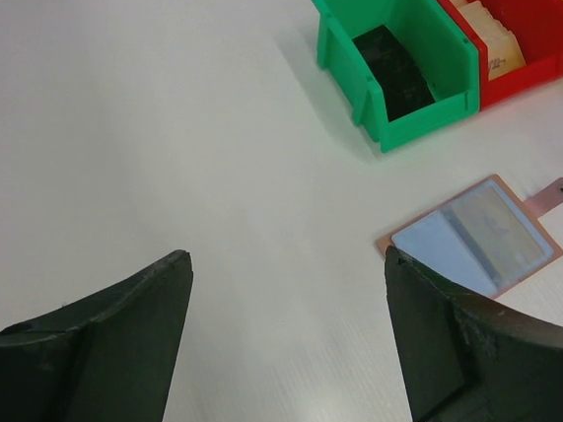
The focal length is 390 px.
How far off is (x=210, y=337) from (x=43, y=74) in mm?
379

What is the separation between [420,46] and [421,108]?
0.098 meters

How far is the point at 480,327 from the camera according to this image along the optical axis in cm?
7.4

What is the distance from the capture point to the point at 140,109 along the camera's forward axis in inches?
17.60

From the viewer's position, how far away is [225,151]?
42.6 cm

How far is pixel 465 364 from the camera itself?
0.079m

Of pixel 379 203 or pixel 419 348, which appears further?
pixel 379 203

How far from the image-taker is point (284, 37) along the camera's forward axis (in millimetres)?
484

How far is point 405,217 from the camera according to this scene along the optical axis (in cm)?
39.7

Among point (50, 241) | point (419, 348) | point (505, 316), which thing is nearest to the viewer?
point (505, 316)

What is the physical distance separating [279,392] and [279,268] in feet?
0.365

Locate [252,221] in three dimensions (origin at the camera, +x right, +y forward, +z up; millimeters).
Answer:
(-29, 397, -11)

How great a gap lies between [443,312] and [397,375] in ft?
0.948

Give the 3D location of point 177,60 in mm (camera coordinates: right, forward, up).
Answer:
(-128, 473, 186)

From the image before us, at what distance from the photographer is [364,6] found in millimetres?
435

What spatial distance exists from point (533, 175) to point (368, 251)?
206 mm

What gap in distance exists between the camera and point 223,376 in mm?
345

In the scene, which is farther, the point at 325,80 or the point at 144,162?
the point at 325,80

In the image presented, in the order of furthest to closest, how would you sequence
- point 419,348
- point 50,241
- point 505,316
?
point 50,241 > point 419,348 > point 505,316

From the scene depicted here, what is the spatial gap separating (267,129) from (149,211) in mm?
157

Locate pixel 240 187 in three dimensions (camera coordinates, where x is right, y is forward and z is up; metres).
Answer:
(-0.044, 0.410, 0.025)

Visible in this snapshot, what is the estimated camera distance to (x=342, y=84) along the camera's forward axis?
0.445 meters

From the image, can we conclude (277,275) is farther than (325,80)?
No
